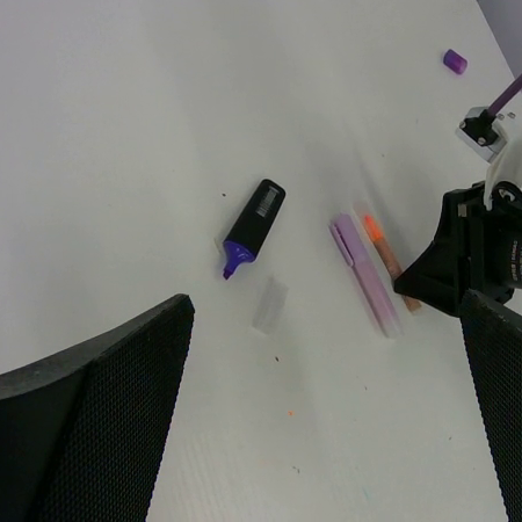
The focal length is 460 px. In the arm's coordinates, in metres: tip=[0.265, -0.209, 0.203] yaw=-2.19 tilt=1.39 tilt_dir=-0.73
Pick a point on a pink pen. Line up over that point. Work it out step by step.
Pink pen: at (343, 231)
Going straight down, the gripper lands at: (173, 390)
Offset right in the image ≈ 0.122 m
Offset up in the image ≈ 0.143 m
Image right, in the arm's axes = (cos(yaw), sin(yaw)) = (cos(-2.19), sin(-2.19)) = (-0.580, -0.814)
Image up, in the arm's axes = (-sin(yaw), cos(yaw)) = (0.814, -0.580)
Move = offset right * image right + offset up * image up = 0.122 * (-0.580, -0.814) + 0.143 * (0.814, -0.580) = (0.046, -0.182) m
New position = tip + move = (0.265, -0.209) + (0.046, -0.182) = (0.311, -0.391) m
Distance to move = sqrt(0.046^2 + (-0.182)^2) = 0.188 m
Already lined up (within 0.02 m)? 0.188 >= 0.02, so no
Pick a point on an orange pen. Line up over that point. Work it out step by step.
Orange pen: at (372, 229)
Going straight down, the gripper lands at: (173, 390)
Offset right in the image ≈ 0.160 m
Offset up in the image ≈ 0.161 m
Image right, in the arm's axes = (cos(yaw), sin(yaw)) = (cos(-2.19), sin(-2.19)) = (-0.580, -0.814)
Image up, in the arm's axes = (-sin(yaw), cos(yaw)) = (0.814, -0.580)
Move = offset right * image right + offset up * image up = 0.160 * (-0.580, -0.814) + 0.161 * (0.814, -0.580) = (0.038, -0.224) m
New position = tip + move = (0.265, -0.209) + (0.038, -0.224) = (0.303, -0.433) m
Distance to move = sqrt(0.038^2 + (-0.224)^2) = 0.227 m
Already lined up (within 0.02 m)? 0.227 >= 0.02, so no
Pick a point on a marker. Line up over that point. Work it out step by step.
Marker: at (248, 232)
Going straight down, the gripper lands at: (173, 390)
Offset right in the image ≈ 0.035 m
Offset up in the image ≈ 0.118 m
Image right, in the arm's axes = (cos(yaw), sin(yaw)) = (cos(-2.19), sin(-2.19)) = (-0.580, -0.814)
Image up, in the arm's axes = (-sin(yaw), cos(yaw)) = (0.814, -0.580)
Move = offset right * image right + offset up * image up = 0.035 * (-0.580, -0.814) + 0.118 * (0.814, -0.580) = (0.076, -0.097) m
New position = tip + move = (0.265, -0.209) + (0.076, -0.097) = (0.341, -0.306) m
Distance to move = sqrt(0.076^2 + (-0.097)^2) = 0.123 m
Already lined up (within 0.02 m)? 0.123 >= 0.02, so no
